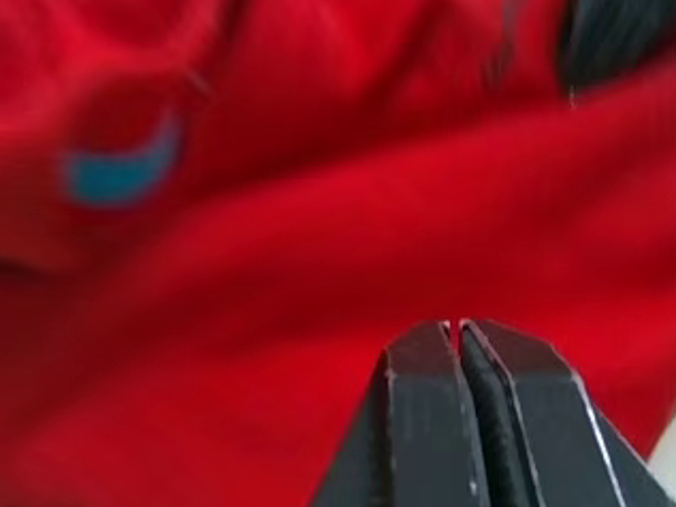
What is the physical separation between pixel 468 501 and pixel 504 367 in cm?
1.6

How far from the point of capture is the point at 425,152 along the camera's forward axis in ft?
0.668

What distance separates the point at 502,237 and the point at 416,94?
44 millimetres

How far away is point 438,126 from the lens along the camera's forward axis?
0.214 m

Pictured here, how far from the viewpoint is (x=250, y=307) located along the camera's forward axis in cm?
17.6

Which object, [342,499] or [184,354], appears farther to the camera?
[184,354]

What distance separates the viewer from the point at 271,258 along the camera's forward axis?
178 mm

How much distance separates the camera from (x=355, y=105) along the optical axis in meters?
0.205

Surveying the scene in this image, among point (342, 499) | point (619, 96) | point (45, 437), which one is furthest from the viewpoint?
point (619, 96)

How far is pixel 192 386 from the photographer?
168mm

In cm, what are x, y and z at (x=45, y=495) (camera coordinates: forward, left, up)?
(15.1, 5.2, -4.3)

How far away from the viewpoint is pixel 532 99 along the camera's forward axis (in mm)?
223

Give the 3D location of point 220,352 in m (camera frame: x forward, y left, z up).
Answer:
(0.172, 0.024, -0.020)

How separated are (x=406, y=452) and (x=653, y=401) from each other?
0.140 m

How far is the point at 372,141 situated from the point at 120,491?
0.335 feet

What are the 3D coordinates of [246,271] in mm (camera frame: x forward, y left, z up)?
(175, 19, -4)

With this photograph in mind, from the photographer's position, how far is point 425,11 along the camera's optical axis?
22.5 cm

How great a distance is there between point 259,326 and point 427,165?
2.30 inches

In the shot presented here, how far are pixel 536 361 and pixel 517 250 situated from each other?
126 mm

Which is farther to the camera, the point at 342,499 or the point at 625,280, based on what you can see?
the point at 625,280

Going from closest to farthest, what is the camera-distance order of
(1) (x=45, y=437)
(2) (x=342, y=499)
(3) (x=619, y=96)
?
1. (2) (x=342, y=499)
2. (1) (x=45, y=437)
3. (3) (x=619, y=96)

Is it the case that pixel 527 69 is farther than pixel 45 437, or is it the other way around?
pixel 527 69

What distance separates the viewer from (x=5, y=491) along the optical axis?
0.152m
